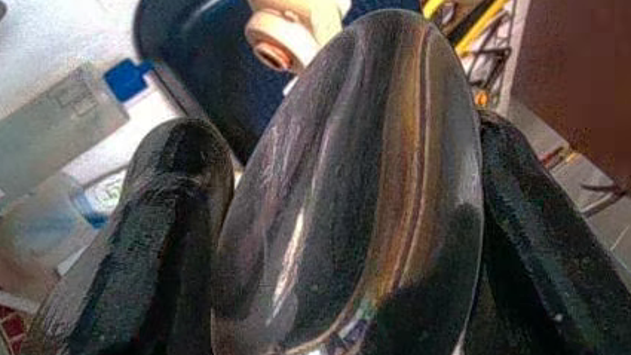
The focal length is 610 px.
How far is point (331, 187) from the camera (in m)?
0.08
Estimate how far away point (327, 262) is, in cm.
7.0
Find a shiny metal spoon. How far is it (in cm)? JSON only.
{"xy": [349, 248], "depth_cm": 6.9}
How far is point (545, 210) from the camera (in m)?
0.07
